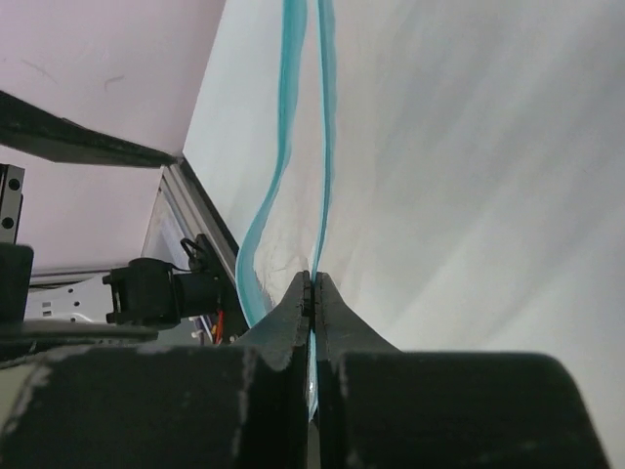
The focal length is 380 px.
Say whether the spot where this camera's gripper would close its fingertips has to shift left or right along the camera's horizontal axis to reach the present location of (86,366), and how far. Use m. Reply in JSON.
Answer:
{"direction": "left", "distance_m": 0.019}

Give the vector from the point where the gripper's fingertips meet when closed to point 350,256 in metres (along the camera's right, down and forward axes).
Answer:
(0.033, 0.002, 0.223)

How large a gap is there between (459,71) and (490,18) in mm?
39

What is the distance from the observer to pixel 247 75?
51.5 centimetres

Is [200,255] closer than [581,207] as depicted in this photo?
No

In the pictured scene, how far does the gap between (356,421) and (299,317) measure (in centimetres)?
6.8

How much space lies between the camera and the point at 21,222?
0.705 m

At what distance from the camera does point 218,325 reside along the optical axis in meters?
0.556

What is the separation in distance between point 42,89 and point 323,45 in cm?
45.1

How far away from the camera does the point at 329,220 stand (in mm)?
396

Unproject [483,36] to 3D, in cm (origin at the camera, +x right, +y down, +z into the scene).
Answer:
(11.9, -14.4, 27.0)

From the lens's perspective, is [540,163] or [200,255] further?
[200,255]

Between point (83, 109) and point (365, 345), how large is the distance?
69.3cm

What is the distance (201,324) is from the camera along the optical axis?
2.007 ft

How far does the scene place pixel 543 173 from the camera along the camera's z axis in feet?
0.796

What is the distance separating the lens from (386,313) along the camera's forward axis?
340 millimetres

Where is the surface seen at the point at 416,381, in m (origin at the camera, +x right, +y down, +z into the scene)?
(0.009, 0.012, 0.033)

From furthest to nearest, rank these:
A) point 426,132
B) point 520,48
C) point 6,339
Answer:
1. point 426,132
2. point 520,48
3. point 6,339

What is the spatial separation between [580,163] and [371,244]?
6.82 inches

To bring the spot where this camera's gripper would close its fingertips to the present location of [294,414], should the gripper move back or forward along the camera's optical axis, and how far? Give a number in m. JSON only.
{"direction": "back", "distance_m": 0.094}

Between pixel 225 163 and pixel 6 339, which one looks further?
pixel 225 163

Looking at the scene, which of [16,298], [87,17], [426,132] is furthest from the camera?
[87,17]

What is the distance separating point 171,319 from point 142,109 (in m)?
0.379

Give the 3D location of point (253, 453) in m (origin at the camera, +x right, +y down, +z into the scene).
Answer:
(-0.006, 0.021, 0.037)

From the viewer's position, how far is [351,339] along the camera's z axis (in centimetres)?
8.3

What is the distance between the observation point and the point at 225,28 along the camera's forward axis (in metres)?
0.563

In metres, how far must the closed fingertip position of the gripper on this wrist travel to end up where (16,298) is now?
0.165
